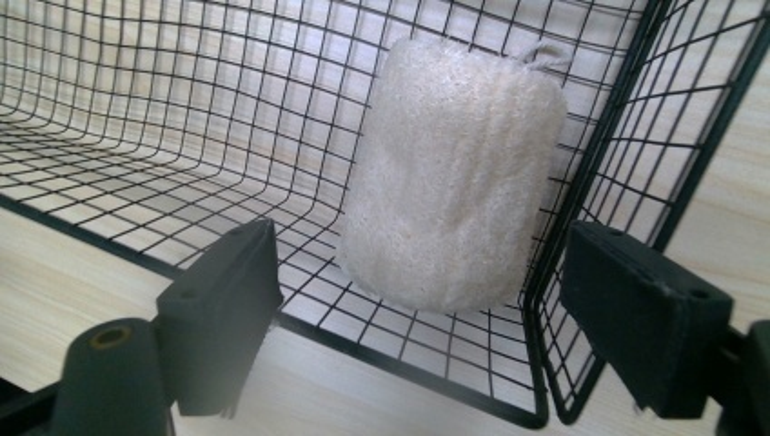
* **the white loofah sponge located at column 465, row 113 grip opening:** 6 centimeters
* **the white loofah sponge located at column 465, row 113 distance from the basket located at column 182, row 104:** 16 centimeters
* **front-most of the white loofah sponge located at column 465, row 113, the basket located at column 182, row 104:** the white loofah sponge
